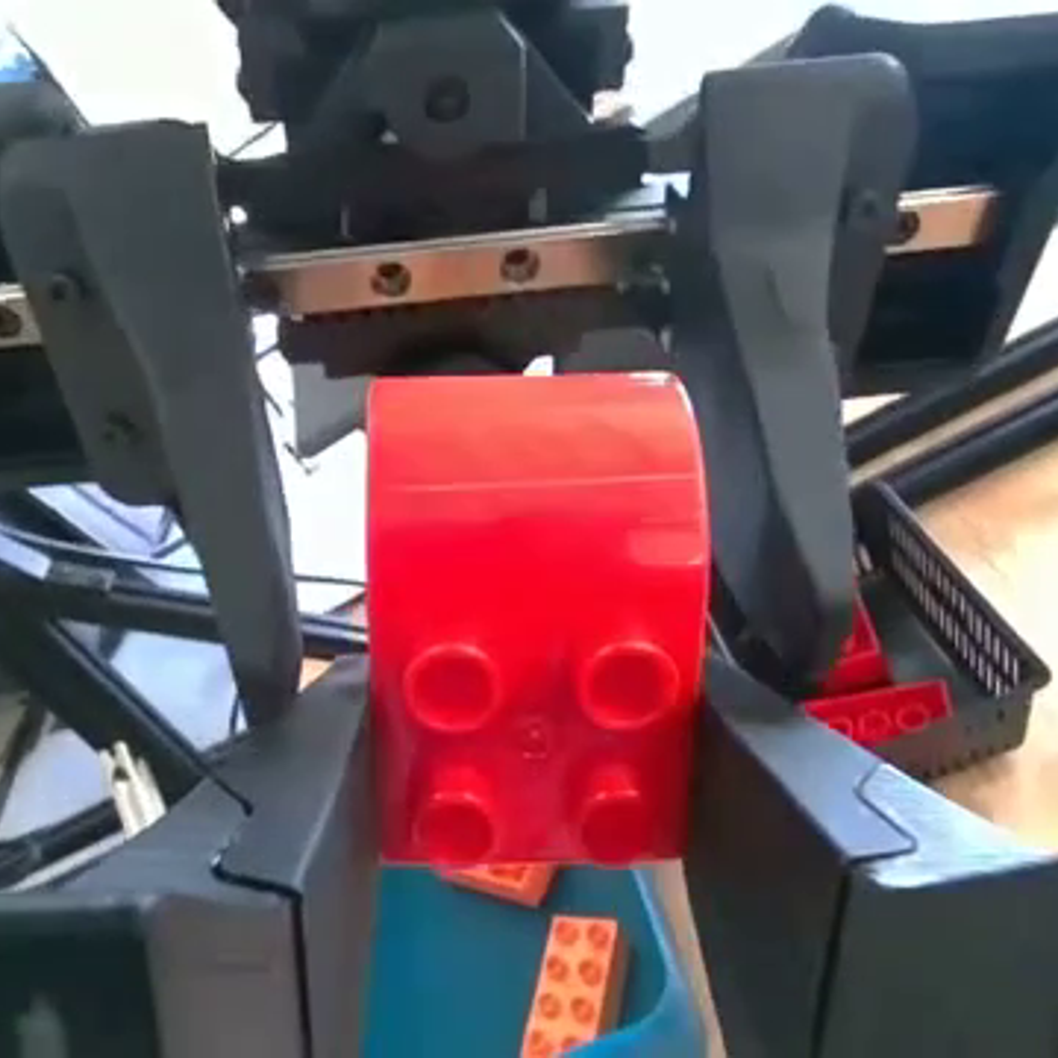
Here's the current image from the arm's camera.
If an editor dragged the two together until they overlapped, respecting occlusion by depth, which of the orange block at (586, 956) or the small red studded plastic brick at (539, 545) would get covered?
the orange block
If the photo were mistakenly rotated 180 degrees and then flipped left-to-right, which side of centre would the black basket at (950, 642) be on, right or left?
right
